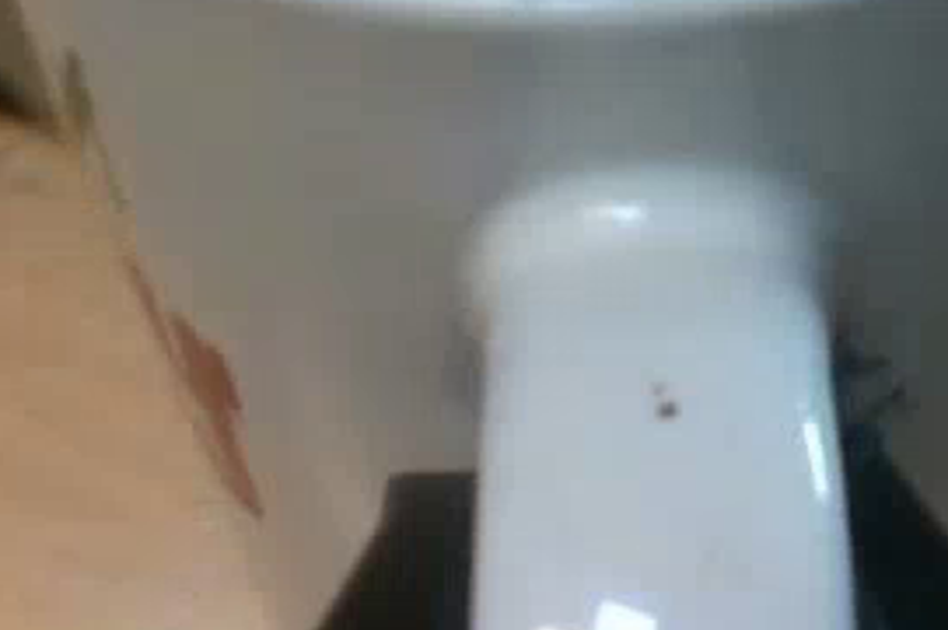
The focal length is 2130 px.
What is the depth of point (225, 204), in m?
0.12
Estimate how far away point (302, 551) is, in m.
0.14
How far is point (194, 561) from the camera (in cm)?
30.9
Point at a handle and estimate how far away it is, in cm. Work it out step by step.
Position in the image: (666, 614)
Opposite edges: (475, 557), (846, 545)
Span in the image = sqrt((846 - 475)^2 + (557 - 545)^2) = 371 px
Real span: about 1.6 cm
Distance from the camera = focal length * real span / span in the image = 2130 * 1.6 / 371 = 9.2 cm
